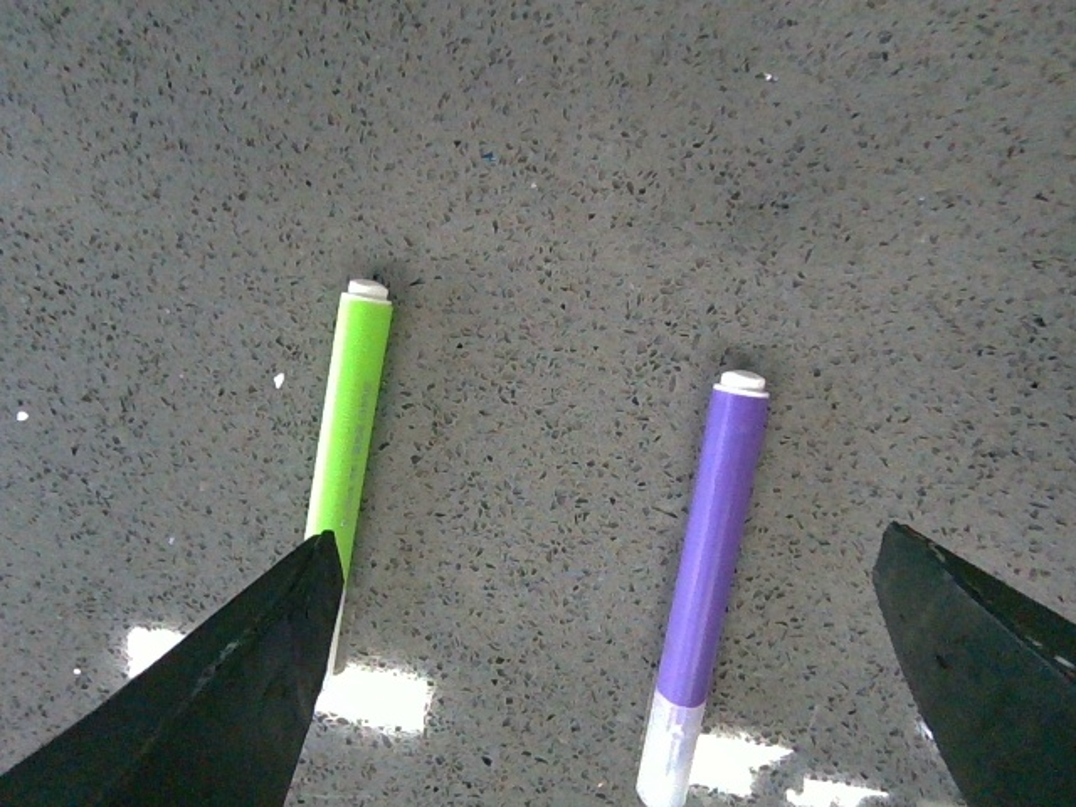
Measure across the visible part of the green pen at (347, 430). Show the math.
Actual size ≈ 1.4 cm
Edge pixels: (321, 426), (371, 434)
Apparent size = √((371 − 321)² + (434 − 426)²) = 51 px
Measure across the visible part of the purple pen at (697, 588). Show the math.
Actual size ≈ 1.5 cm
Edge pixels: (676, 584), (729, 594)
Apparent size = √((729 − 676)² + (594 − 584)²) = 54 px
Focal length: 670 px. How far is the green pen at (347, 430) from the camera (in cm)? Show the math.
Distance = focal length × actual size ÷ apparent size = 670 × 1.4 ÷ 51 = 18.4 cm
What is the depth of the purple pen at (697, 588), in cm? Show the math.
Distance = focal length × actual size ÷ apparent size = 670 × 1.5 ÷ 54 = 18.6 cm
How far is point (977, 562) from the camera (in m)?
0.183
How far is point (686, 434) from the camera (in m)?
0.192
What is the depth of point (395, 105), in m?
0.197
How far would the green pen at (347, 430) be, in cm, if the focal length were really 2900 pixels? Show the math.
Distance = focal length × actual size ÷ apparent size = 2900 × 1.4 ÷ 51 = 79.6 cm
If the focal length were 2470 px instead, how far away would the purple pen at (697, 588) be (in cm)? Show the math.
Distance = focal length × actual size ÷ apparent size = 2470 × 1.5 ÷ 54 = 68.6 cm
